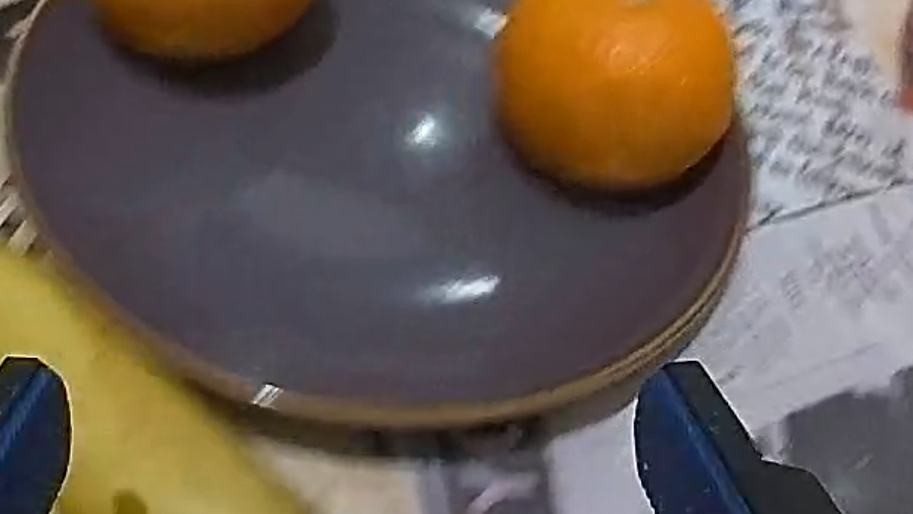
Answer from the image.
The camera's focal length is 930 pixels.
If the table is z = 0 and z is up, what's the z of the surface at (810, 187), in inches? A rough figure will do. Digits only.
0
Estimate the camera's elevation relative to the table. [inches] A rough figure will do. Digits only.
7
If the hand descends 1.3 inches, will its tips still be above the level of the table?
yes
